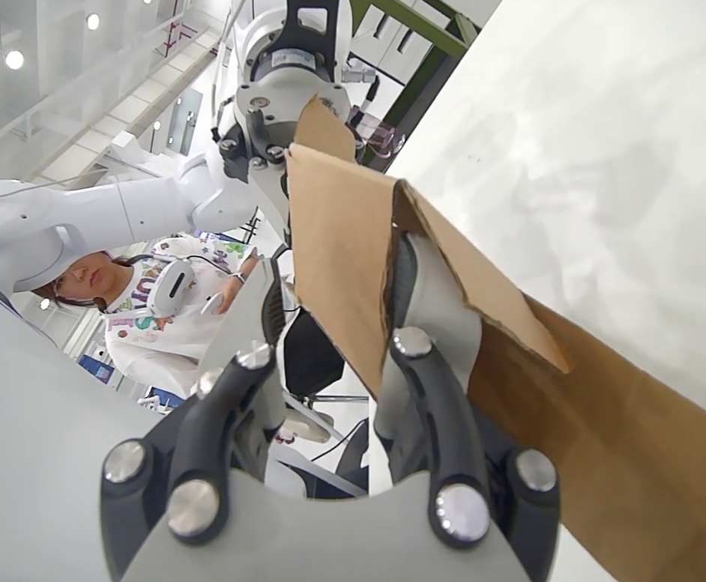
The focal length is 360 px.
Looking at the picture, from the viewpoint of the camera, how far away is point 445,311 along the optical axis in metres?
0.089

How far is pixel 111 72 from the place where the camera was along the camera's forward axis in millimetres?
4866

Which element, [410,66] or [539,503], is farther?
[410,66]

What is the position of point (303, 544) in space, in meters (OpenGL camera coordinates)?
(-0.008, -0.041, -0.059)

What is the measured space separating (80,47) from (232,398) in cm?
645.6

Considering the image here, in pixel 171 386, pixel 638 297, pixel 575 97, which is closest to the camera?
pixel 638 297

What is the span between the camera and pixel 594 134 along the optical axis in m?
0.250

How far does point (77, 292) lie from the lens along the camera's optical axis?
2.673 feet

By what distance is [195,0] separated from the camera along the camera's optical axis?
528.8cm

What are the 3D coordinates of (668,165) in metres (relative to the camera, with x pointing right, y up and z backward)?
(0.188, 0.074, -0.198)

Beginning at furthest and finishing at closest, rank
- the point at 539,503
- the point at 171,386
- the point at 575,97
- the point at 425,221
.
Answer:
the point at 171,386, the point at 575,97, the point at 425,221, the point at 539,503

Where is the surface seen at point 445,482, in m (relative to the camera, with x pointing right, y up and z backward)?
(0.016, -0.034, -0.065)

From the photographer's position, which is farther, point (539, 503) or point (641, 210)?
point (641, 210)

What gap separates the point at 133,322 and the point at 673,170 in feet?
3.306

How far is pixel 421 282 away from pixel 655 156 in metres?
0.219

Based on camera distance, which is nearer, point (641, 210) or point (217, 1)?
point (641, 210)

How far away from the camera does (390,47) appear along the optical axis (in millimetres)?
1302

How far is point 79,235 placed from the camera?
0.463 meters

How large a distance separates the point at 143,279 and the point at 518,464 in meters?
1.017

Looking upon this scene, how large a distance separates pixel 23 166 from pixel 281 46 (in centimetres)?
598.3

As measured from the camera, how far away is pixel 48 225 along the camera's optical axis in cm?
43.2

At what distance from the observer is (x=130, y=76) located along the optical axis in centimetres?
523.3

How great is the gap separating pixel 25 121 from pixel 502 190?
5.974 metres
